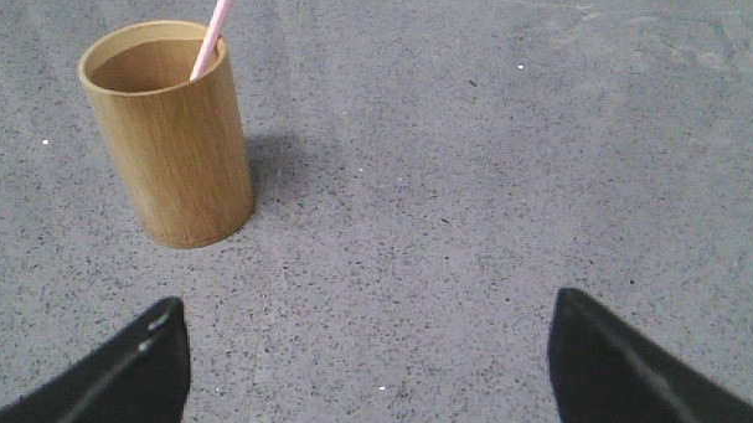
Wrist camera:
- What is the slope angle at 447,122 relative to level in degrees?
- 0 deg
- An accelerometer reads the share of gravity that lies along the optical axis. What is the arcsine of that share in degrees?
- 47 deg
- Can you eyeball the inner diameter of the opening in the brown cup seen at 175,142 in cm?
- 7.4 centimetres
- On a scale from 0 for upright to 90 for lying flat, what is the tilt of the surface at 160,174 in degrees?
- 2 deg
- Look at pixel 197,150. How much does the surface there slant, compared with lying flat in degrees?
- 88 deg
